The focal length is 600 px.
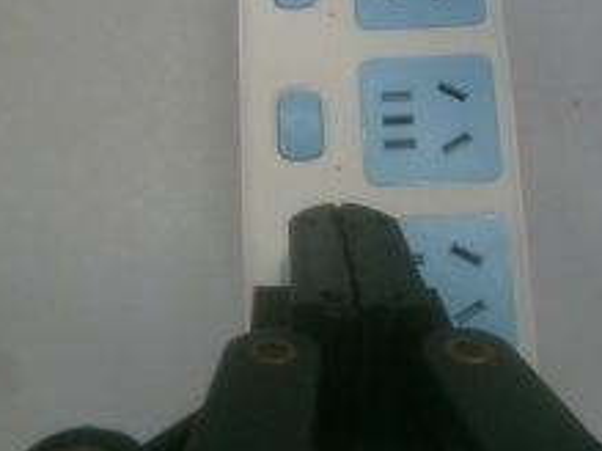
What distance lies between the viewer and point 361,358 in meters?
0.08

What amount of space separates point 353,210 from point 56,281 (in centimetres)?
10.5

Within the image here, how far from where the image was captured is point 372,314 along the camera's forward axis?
80mm

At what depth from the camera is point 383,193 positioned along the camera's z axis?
0.15m

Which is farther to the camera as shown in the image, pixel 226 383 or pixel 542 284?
pixel 542 284

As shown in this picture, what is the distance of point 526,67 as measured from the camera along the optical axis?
0.18 metres

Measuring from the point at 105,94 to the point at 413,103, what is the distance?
0.10 meters

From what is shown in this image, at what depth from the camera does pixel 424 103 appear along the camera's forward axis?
0.15m

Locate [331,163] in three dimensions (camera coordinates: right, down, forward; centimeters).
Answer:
(0.8, -1.6, 15.1)

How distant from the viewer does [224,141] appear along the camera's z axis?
182 mm

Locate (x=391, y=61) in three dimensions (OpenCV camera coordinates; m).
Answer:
(0.023, -0.042, 0.154)

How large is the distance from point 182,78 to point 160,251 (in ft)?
0.18

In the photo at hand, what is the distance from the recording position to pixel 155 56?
186 mm

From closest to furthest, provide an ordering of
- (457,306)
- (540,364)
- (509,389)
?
(509,389)
(457,306)
(540,364)

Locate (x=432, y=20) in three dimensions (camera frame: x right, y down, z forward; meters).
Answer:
(0.034, -0.053, 0.155)

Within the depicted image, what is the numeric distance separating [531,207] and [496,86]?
0.142 feet

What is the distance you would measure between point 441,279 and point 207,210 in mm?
73

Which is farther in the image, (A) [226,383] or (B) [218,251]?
(B) [218,251]

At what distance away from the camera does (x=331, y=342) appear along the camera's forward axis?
0.262 feet

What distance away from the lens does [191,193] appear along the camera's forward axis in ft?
0.59

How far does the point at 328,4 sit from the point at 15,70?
10.3cm

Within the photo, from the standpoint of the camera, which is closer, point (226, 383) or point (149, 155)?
point (226, 383)

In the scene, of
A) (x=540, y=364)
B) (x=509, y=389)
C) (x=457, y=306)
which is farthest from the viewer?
(x=540, y=364)
